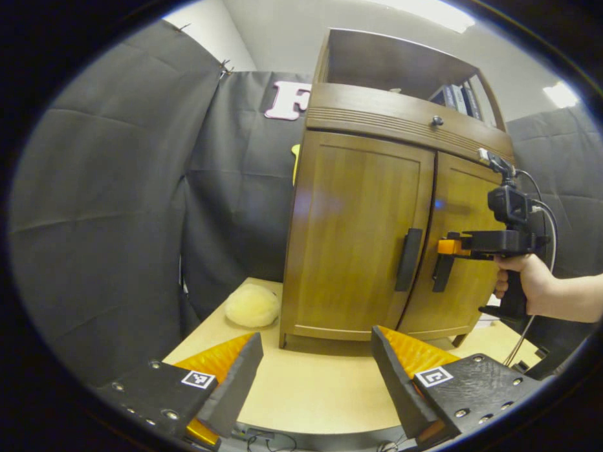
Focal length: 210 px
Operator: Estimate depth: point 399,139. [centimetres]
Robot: Estimated at 25.8 centimetres.
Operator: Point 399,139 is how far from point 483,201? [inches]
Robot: Approximately 7.8 inches.
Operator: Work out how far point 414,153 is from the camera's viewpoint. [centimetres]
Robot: 26.0 centimetres.
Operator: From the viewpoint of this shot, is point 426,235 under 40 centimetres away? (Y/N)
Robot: Y.
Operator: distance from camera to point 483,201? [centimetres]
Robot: I'd say 25.4 centimetres.
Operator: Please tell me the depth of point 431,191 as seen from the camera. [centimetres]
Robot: I'd estimate 26.8 centimetres.
